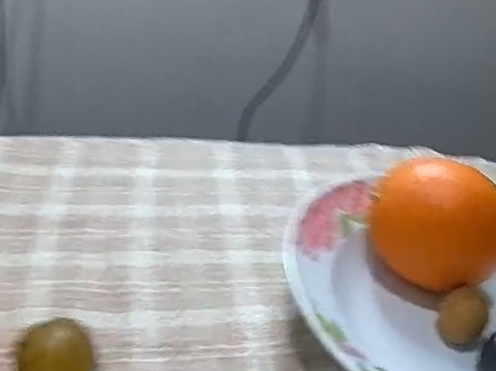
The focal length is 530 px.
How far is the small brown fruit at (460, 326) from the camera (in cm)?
24.8
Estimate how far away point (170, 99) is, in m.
0.484
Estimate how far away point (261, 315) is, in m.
0.240
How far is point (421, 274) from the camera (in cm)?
24.9
